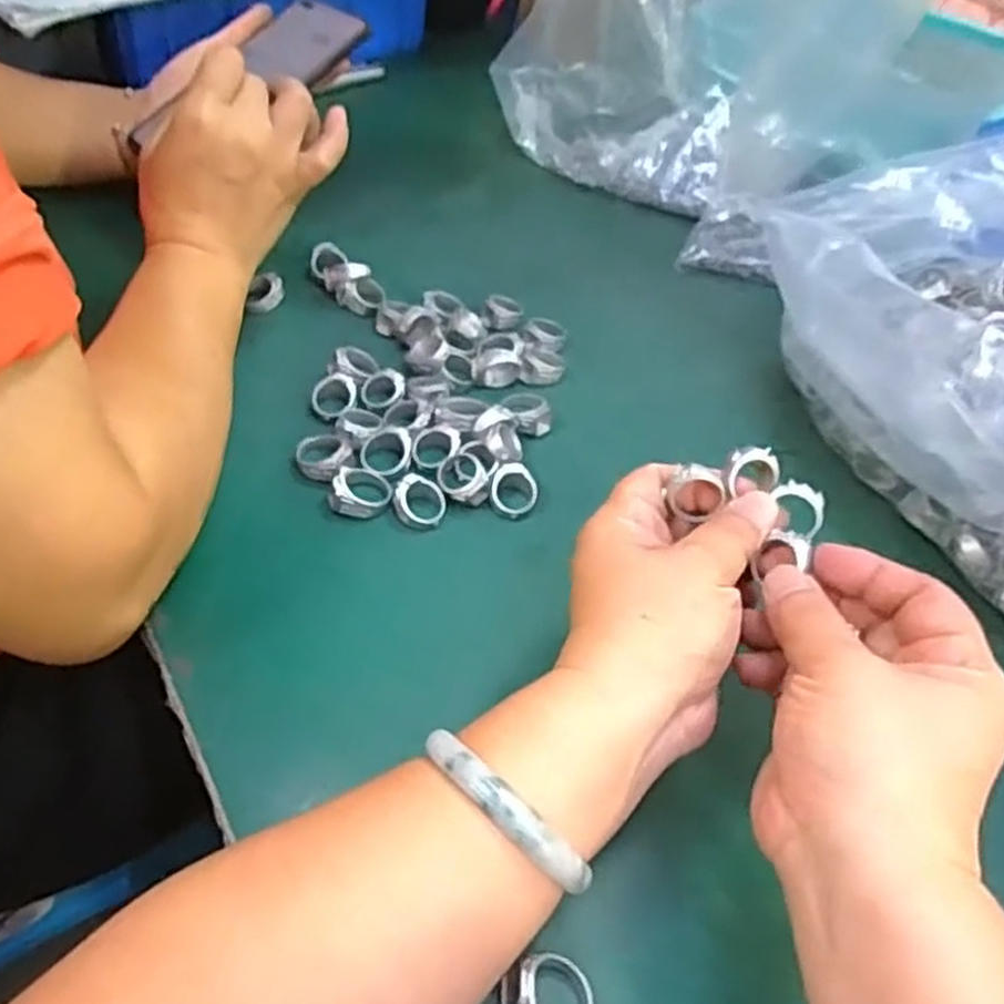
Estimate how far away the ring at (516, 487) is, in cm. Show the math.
Edge pixels: (513, 462), (513, 519)
True size ≈ 2.9 cm
Apparent size = 519 - 462 = 57 px
Focal length ≈ 860 px
Depth = focal length * true size / apparent size = 860 * 2.9 / 57 = 43.8 cm
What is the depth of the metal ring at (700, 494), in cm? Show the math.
Edge pixels: (664, 495), (728, 495)
True size ≈ 2.5 cm
Apparent size = 728 - 664 = 64 px
Depth = focal length * true size / apparent size = 860 * 2.5 / 64 = 33.6 cm
